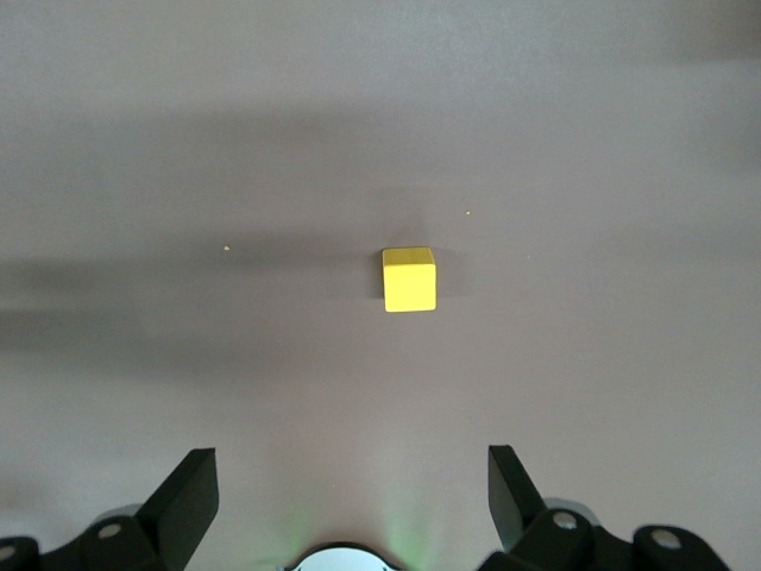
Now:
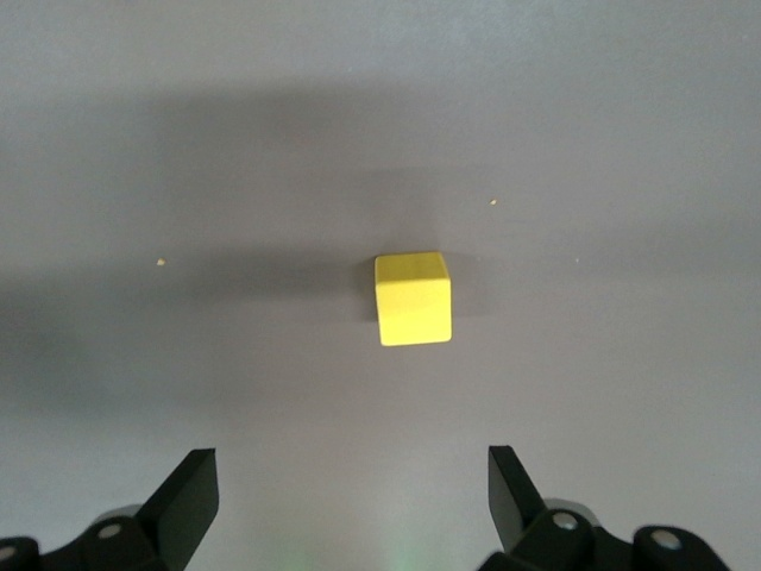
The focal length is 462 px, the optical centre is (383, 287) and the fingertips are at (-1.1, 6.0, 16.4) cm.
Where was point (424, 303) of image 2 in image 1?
[416, 281]
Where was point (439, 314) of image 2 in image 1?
[427, 289]
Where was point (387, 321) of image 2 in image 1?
[389, 293]
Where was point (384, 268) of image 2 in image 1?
[389, 257]
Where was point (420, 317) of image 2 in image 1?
[413, 291]
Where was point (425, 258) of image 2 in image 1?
[418, 251]
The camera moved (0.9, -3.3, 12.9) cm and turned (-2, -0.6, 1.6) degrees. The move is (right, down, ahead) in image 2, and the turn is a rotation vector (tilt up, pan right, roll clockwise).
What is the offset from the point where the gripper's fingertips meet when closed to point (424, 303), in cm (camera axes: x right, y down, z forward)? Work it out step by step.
Same point in image 1: (416, 281)
Lens distortion: small
With the camera's turn undone = (416, 281) rotated by (2, 0.6, -1.6) degrees = (420, 264)
Parallax in y = 264 - 303 = -39 px
Pixels from centre = 264 - 287 = -23 px
Depth = (focal length × move down - pixels from centre × move ahead) / parallax = (462 × (-3.3) - (-23) × 12.9) / (-39) = (-1524.6 - (-296.7)) / (-39) = -1227.9 / (-39) = 31.5 cm
Right of the camera = (x - centre x) × depth / focal length = (424 - 383) × 31.5 / 462 = 2.8 cm
Down from the camera = (y - centre y) × depth / focal length = (303 - 287) × 31.5 / 462 = 1.1 cm
From the fingertips = (right, down, depth) - fingertips = (2.8, 1.1, 31.5) - (-1.1, 6.0, 16.4) = (3.9, -4.9, 15.1) cm
Between the fingers? no
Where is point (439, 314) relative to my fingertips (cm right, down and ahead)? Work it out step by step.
Same point in image 1: (427, 289)
Lens distortion: small
With the camera's turn undone = (427, 289) rotated by (2, 0.6, -1.6) degrees = (432, 272)
Parallax in y = 272 - 314 = -42 px
Pixels from centre = 272 - 287 = -15 px
Depth = (focal length × move down - pixels from centre × move ahead) / parallax = (462 × (-3.3) - (-15) × 12.9) / (-42) = (-1524.6 - (-193.5)) / (-42) = -1331.1 / (-42) = 31.7 cm
Right of the camera = (x - centre x) × depth / focal length = (439 - 383) × 31.7 / 462 = 3.8 cm
Down from the camera = (y - centre y) × depth / focal length = (314 - 287) × 31.7 / 462 = 1.9 cm
From the fingertips = (right, down, depth) - fingertips = (3.8, 1.9, 31.7) - (-1.1, 6.0, 16.4) = (4.9, -4.1, 15.3) cm
Between the fingers? no
